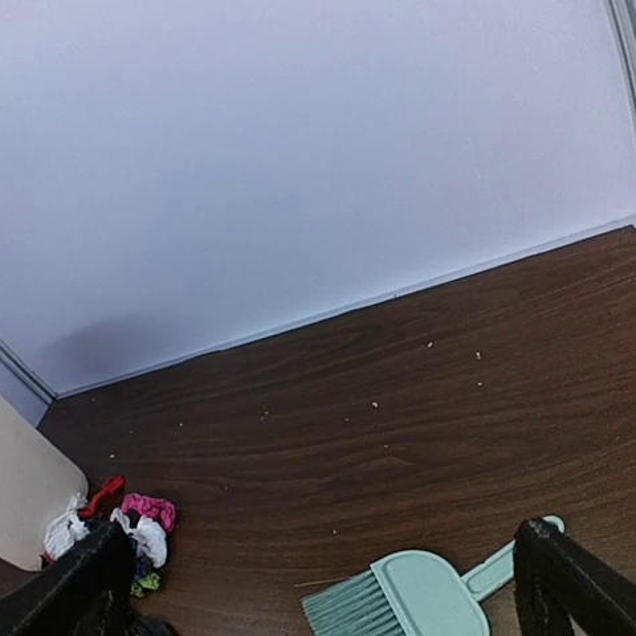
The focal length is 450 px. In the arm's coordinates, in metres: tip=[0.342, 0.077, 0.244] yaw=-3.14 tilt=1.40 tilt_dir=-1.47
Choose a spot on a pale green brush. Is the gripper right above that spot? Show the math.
Pale green brush: pixel (411, 595)
Going straight down, the gripper lands: below the image
Error right in the image ~ -0.049 m
Error up in the image ~ 0.065 m
Image right, in the arm's axes = (cos(yaw), sin(yaw)) = (cos(-3.14), sin(-3.14)) = (-1.000, -0.002)
Image up, in the arm's axes = (-sin(yaw), cos(yaw)) = (0.002, -1.000)
Move = error right * image right + error up * image up = -0.049 * (-1.000, -0.002) + 0.065 * (0.002, -1.000) = (0.049, -0.065) m
Goal = tip + move = (0.342, 0.077) + (0.049, -0.065) = (0.391, 0.012) m
Distance to move = sqrt(0.049**2 + (-0.065)**2) = 0.081 m
Lined up (within 0.02 m)? 0.081 >= 0.02, so no
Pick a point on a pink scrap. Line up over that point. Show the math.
Pink scrap: pixel (155, 509)
Going straight down, the gripper lands: below the image
Error right in the image ~ -0.311 m
Error up in the image ~ 0.191 m
Image right, in the arm's axes = (cos(yaw), sin(yaw)) = (cos(-3.14), sin(-3.14)) = (-1.000, -0.002)
Image up, in the arm's axes = (-sin(yaw), cos(yaw)) = (0.002, -1.000)
Move = error right * image right + error up * image up = -0.311 * (-1.000, -0.002) + 0.191 * (0.002, -1.000) = (0.311, -0.190) m
Goal = tip + move = (0.342, 0.077) + (0.311, -0.190) = (0.653, -0.113) m
Distance to move = sqrt(0.311**2 + (-0.190)**2) = 0.364 m
Lined up before the move (within 0.02 m)? 0.364 >= 0.02, so no
